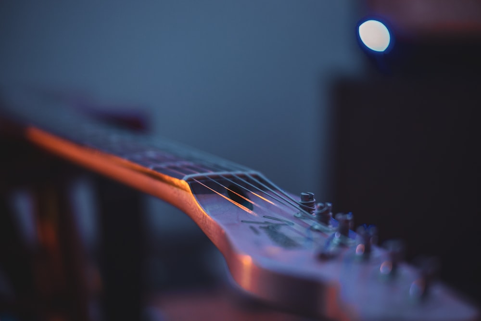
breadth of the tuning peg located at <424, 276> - 0.010 m
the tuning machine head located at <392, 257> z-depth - 0.213 m
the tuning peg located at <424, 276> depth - 0.200 m
